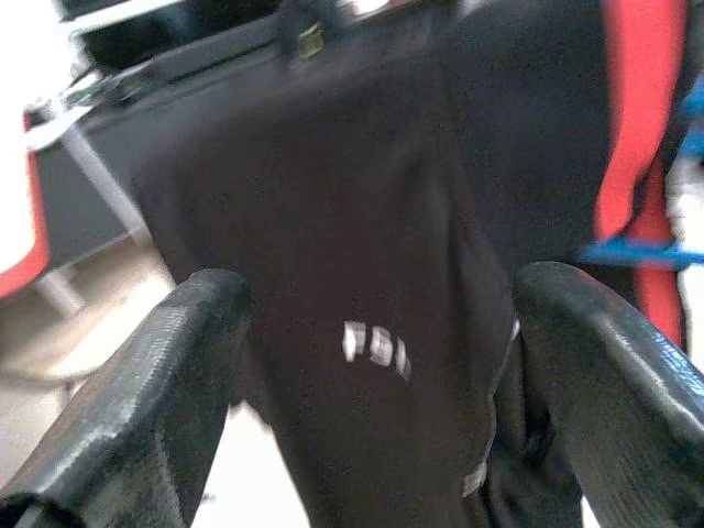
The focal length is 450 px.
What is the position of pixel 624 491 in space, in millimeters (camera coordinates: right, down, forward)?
(40, 34, 65)

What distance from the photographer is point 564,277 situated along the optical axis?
0.088 metres

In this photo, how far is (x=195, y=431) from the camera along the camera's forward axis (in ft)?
0.229

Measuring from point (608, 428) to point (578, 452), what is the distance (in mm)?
12

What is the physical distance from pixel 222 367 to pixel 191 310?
0.041ft

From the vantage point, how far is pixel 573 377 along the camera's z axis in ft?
0.256

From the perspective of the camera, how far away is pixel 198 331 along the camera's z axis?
73mm

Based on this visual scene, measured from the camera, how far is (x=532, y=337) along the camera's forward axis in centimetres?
9.4

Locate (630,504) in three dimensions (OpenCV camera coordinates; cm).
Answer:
(4.0, 3.5, 6.5)

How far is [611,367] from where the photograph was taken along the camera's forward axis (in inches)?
2.66

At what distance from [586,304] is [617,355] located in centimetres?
1.2

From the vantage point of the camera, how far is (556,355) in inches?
3.32

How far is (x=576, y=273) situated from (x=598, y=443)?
33 mm

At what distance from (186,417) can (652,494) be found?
0.067 meters

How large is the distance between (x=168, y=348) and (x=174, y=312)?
1.0 centimetres

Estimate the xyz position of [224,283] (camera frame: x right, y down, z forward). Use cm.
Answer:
(-2.7, 0.4, 9.0)

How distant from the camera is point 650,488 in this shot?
0.061m

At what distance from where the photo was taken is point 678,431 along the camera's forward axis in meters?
0.057
